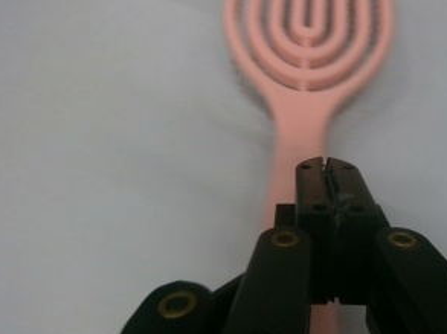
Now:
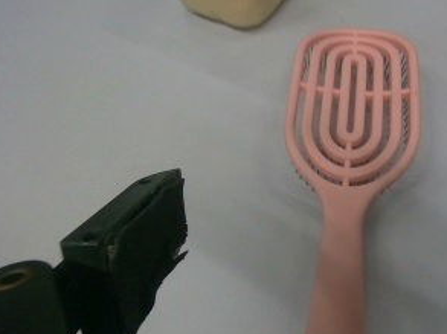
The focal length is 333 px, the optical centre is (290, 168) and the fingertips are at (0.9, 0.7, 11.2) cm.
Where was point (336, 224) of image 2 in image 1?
[292, 135]
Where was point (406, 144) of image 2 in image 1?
[375, 41]
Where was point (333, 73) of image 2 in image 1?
out of view
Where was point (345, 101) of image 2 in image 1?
out of view
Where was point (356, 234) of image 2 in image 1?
[316, 147]
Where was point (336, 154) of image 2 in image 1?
[291, 53]
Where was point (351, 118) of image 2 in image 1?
[309, 10]
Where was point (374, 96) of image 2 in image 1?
out of view
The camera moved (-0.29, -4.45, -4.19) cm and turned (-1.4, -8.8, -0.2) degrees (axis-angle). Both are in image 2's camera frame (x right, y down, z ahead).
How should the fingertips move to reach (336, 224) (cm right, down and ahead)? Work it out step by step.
Same point in image 1: (292, 135)
Lens distortion: small
With the camera's turn undone = (292, 135) rotated by (1.4, 8.8, 0.2) degrees = (344, 126)
Disparity in y = 126 - 224 = -98 px
Pixels from centre = 126 - 168 = -42 px
Depth = (focal length · move down - pixels from centre · move ahead) / disparity = (333 · (-4.45) - (-42) · (-4.19)) / (-98) = (-1481.85 - 175.98) / (-98) = -1657.83 / (-98) = 16.9 cm
Right of the camera = (x - centre x) · depth / focal length = (336 - 290) · 16.9 / 333 = 2.3 cm
Down from the camera = (y - centre y) · depth / focal length = (224 - 168) · 16.9 / 333 = 2.8 cm
From the fingertips = (right, down, depth) - fingertips = (2.3, 2.8, 16.9) - (0.9, 0.7, 11.2) = (1.4, 2.1, 5.7) cm
Between the fingers? no
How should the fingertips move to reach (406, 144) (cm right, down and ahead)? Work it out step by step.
Same point in image 1: (375, 41)
Lens distortion: small
With the camera's turn undone = (375, 41) rotated by (1.4, 8.8, 0.2) degrees = (434, 25)
Disparity in y = 25 - 144 = -119 px
Pixels from centre = 25 - 168 = -143 px
Depth = (focal length · move down - pixels from centre · move ahead) / disparity = (333 · (-4.45) - (-143) · (-4.19)) / (-119) = (-1481.85 - 599.17) / (-119) = -2081.02 / (-119) = 17.5 cm
Right of the camera = (x - centre x) · depth / focal length = (406 - 290) · 17.5 / 333 = 6.1 cm
Down from the camera = (y - centre y) · depth / focal length = (144 - 168) · 17.5 / 333 = -1.3 cm
From the fingertips = (right, down, depth) - fingertips = (6.1, -1.3, 17.5) - (0.9, 0.7, 11.2) = (5.2, -2.0, 6.3) cm
Between the fingers? no
